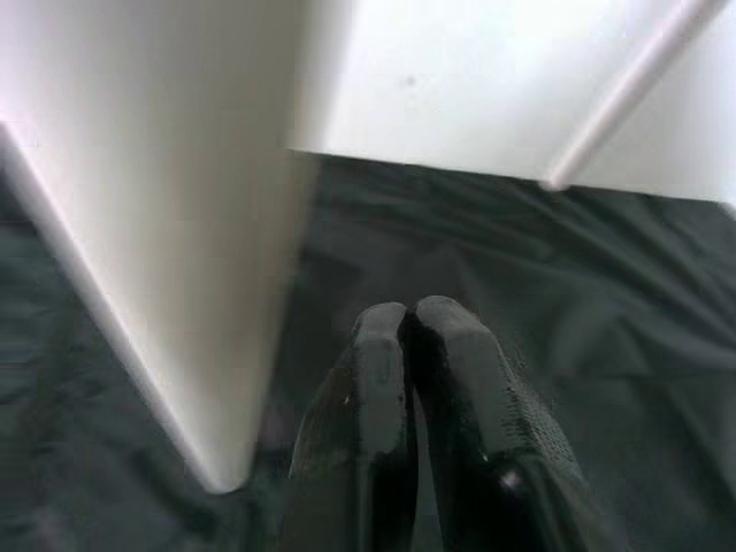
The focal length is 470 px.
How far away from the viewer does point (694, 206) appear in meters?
0.806

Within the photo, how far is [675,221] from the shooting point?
0.762 m

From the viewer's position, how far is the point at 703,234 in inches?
29.87

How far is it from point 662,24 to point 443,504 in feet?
2.009

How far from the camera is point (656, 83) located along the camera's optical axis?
1.842 feet

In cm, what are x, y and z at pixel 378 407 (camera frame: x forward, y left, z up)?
(6.2, -0.1, -1.8)

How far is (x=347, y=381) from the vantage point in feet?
0.224

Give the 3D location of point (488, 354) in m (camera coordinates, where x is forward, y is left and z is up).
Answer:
(0.070, -0.017, -0.012)

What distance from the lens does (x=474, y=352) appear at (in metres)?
0.070

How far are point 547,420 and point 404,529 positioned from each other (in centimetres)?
2.4

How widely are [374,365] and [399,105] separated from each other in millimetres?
513

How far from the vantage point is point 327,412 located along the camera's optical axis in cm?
6.5

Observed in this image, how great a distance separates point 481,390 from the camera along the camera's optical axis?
64mm

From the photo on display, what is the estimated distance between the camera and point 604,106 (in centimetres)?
58.2

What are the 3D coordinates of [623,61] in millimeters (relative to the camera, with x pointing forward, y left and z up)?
(540, -291, 248)
